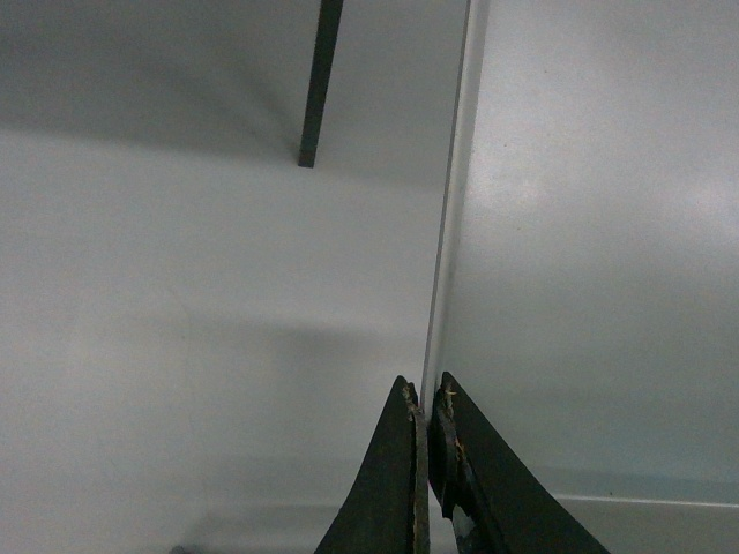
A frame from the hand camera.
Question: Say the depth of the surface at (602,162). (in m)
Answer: Approximately 0.118 m.

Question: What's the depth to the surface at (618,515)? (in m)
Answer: Approximately 0.107 m.

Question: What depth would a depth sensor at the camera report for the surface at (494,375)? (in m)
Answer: Approximately 0.111 m.

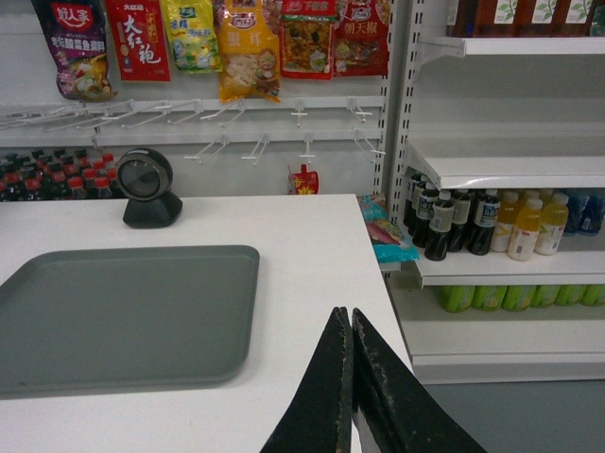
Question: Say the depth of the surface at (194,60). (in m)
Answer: Approximately 1.012 m.

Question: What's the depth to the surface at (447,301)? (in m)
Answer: Approximately 1.252 m.

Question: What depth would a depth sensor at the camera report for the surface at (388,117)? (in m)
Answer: Approximately 1.171 m.

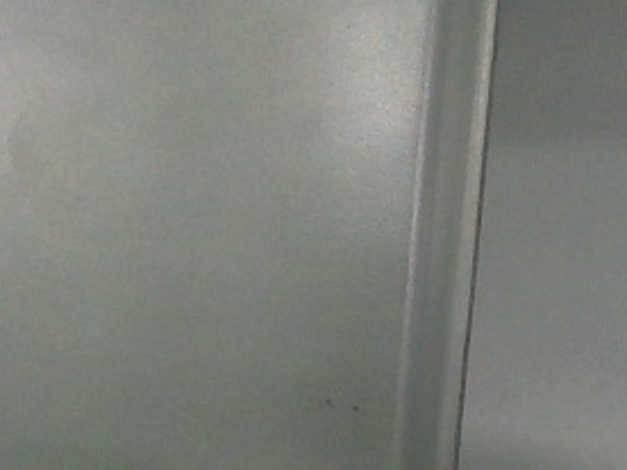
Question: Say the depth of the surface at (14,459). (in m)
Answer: Approximately 0.118 m.

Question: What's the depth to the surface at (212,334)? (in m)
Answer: Approximately 0.113 m.

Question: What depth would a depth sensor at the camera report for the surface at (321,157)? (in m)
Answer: Approximately 0.112 m.

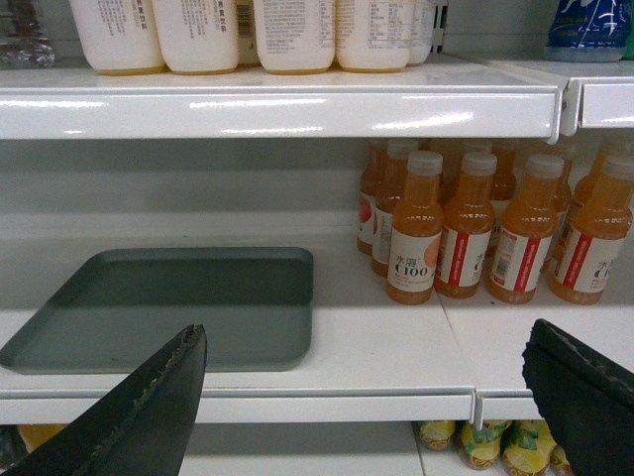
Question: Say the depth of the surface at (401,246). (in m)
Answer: Approximately 0.490 m.

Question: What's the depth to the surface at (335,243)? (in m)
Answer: Approximately 0.660 m.

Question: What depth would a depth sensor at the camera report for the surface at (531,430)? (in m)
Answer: Approximately 0.546 m.

